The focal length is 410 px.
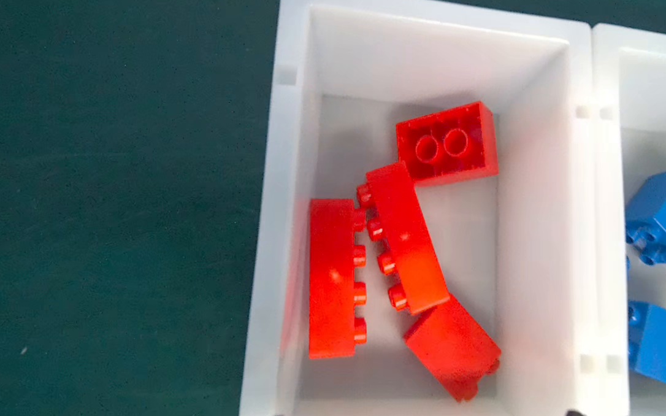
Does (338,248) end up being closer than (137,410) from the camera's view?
Yes

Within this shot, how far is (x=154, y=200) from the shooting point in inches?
8.90

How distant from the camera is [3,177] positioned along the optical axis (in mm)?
231

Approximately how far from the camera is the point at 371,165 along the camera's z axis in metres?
0.217

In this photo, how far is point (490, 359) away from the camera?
194 millimetres

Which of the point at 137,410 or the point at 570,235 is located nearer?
the point at 570,235

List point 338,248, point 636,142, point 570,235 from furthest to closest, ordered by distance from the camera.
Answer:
1. point 636,142
2. point 338,248
3. point 570,235

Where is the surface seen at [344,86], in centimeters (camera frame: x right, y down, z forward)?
(0.7, -5.8, 21.0)

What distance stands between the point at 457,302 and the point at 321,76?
0.121 metres

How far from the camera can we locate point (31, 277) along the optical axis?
0.227 m

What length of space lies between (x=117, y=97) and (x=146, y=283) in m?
0.087

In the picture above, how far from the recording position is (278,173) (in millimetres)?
145

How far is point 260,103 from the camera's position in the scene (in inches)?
8.90

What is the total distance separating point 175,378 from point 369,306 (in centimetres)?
9.3

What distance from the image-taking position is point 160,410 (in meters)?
0.218

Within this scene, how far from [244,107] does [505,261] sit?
15.5 cm

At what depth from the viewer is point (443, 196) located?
0.712 feet

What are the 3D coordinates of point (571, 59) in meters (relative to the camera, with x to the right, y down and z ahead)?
(0.094, -0.055, 0.144)

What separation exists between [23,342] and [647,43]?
0.980 ft

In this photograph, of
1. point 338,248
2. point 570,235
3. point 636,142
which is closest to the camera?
point 570,235

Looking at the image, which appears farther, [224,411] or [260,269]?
[224,411]

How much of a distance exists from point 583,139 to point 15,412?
0.265 meters

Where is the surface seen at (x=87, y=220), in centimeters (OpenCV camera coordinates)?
(-11.2, 0.4, 22.7)
